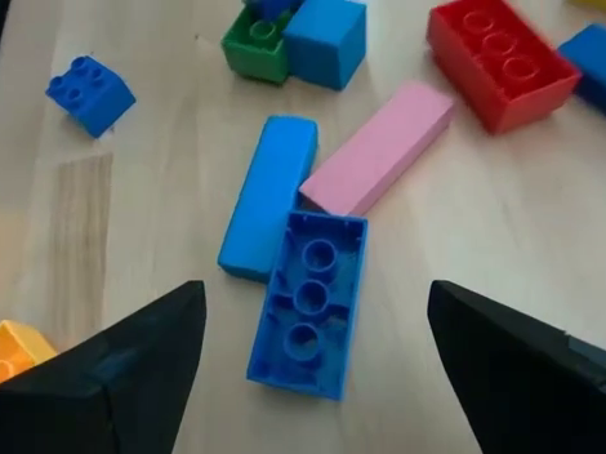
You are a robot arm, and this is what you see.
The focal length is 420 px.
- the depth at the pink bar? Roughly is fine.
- About 17cm.
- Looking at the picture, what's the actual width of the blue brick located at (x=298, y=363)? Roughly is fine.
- About 3cm.
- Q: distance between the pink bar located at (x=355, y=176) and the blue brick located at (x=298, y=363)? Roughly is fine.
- About 8cm.
